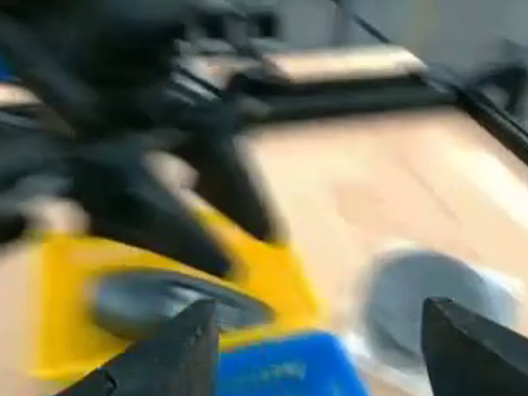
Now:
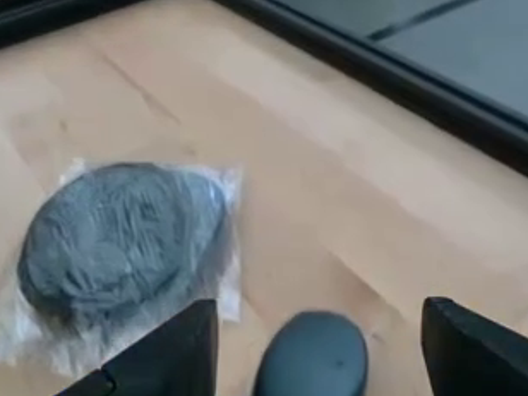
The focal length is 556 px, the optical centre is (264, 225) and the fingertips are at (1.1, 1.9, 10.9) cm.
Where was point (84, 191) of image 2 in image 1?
[412, 265]
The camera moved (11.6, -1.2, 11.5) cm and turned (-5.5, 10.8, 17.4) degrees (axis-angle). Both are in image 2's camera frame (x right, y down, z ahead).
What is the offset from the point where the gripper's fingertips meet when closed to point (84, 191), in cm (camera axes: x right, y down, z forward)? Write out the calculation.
Same point in image 1: (412, 265)
Lens distortion: small
Corrected for the turn = (412, 265) rotated by (5.5, -10.8, -17.4) degrees = (303, 183)
Parallax in x = 303 - 84 = 219 px
Pixels from centre = 303 - 264 = 39 px
Depth = (focal length · move right - pixels from centre · move ahead) / parallax = (556 · 11.6 - 39 · 11.5) / 219 = (6449.6 - 448.5) / 219 = 6001.1 / 219 = 27.4 cm
Right of the camera = (x - centre x) · depth / focal length = (84 - 264) · 27.4 / 556 = -8.9 cm
Down from the camera = (y - centre y) · depth / focal length = (191 - 225) · 27.4 / 556 = -1.7 cm
From the fingertips = (right, down, depth) - fingertips = (-8.9, -1.7, 27.4) - (1.1, 1.9, 10.9) = (-10.0, -3.6, 16.5) cm
Between the fingers? no
